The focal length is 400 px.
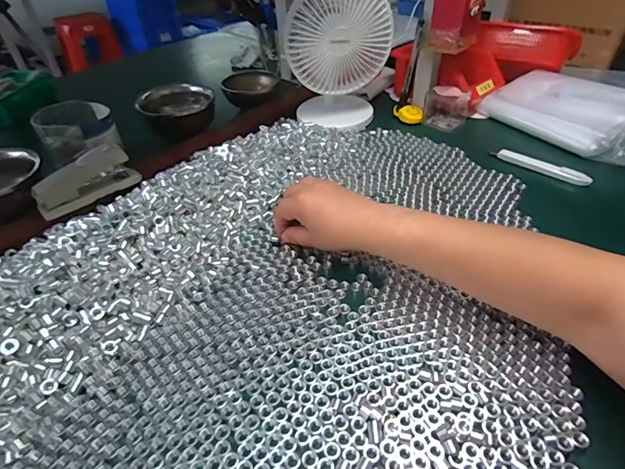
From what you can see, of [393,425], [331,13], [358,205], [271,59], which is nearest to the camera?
[393,425]

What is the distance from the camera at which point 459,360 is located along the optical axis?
0.335 m

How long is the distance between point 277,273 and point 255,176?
0.171 meters

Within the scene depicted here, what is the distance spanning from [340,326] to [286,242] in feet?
0.425

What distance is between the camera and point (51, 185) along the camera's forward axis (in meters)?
0.489

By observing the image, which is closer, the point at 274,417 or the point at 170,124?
the point at 274,417

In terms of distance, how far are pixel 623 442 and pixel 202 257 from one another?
406 millimetres

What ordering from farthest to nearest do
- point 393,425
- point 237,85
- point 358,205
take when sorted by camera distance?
point 237,85 > point 358,205 > point 393,425

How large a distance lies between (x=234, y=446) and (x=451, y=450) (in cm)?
16.0

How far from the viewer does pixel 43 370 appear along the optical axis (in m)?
0.343

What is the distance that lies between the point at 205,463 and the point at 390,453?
0.443 ft

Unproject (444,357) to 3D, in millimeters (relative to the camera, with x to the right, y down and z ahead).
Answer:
(115, 107, 338)

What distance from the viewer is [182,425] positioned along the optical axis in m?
0.312

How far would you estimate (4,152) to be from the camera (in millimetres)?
535

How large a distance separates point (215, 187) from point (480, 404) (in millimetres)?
376

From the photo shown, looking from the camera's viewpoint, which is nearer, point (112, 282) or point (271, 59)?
point (112, 282)

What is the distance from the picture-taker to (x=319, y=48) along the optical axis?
0.603 metres

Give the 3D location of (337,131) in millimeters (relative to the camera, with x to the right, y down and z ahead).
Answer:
(41, -170, 654)

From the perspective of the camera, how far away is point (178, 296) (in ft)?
1.328

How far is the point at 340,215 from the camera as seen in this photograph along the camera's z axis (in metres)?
0.383

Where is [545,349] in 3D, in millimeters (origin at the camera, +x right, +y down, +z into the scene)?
(203, 100, 338)

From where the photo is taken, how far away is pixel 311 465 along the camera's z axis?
0.282 m

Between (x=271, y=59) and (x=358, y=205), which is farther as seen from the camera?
(x=271, y=59)
